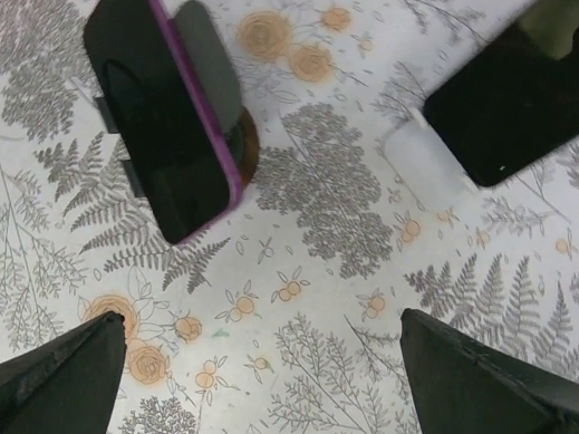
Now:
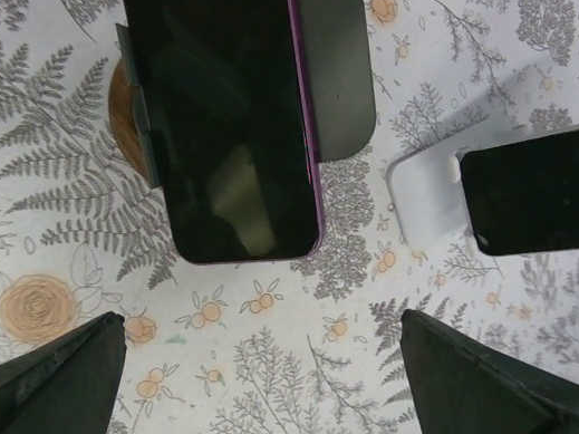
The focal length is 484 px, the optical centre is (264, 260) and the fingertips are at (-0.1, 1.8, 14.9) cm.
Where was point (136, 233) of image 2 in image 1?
[170, 250]
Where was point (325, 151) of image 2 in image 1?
[221, 124]
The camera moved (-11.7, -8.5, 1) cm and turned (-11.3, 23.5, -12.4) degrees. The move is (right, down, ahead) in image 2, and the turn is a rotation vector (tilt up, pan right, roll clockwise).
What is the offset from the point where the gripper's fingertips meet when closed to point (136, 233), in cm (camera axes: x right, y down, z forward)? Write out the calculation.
Same point in image 1: (170, 250)
Lens distortion: small
With the camera's turn undone = (170, 250) rotated by (11.3, -23.5, 12.4) degrees = (-57, 91)
Shift in x = -57 - 136 = -193 px
Pixels from centre = -57 - 264 = -321 px
Depth = (focal length * move right - pixels from centre * move ahead) / shift = (484 * (-11.7) - (-321) * 1) / (-193) = (-5662.8 - (-321)) / (-193) = -5341.8 / (-193) = 27.7 cm
Right of the camera = (x - centre x) * depth / focal length = (136 - 264) * 27.7 / 484 = -7.3 cm
Down from the camera = (y - centre y) * depth / focal length = (233 - 260) * 27.7 / 484 = -1.5 cm
Offset = (right, down, depth) - fingertips = (-7.3, -1.5, 27.7) - (-0.1, 1.8, 14.9) = (-7.2, -3.3, 12.8) cm
If I closed now, would that point be between the fingertips? no
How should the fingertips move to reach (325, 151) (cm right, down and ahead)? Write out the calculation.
Same point in image 1: (221, 124)
Lens distortion: small
With the camera's turn undone = (221, 124) rotated by (11.3, -23.5, 12.4) degrees = (39, -45)
Shift in x = 39 - 325 = -286 px
Pixels from centre = 39 - 264 = -225 px
Depth = (focal length * move right - pixels from centre * move ahead) / shift = (484 * (-11.7) - (-225) * 1) / (-286) = (-5662.8 - (-225)) / (-286) = -5437.8 / (-286) = 19.0 cm
Right of the camera = (x - centre x) * depth / focal length = (325 - 264) * 19.0 / 484 = 2.4 cm
Down from the camera = (y - centre y) * depth / focal length = (151 - 260) * 19.0 / 484 = -4.3 cm
Offset = (right, down, depth) - fingertips = (2.4, -4.3, 19.0) - (-0.1, 1.8, 14.9) = (2.5, -6.1, 4.1) cm
If I closed now, would that point be between the fingertips? no
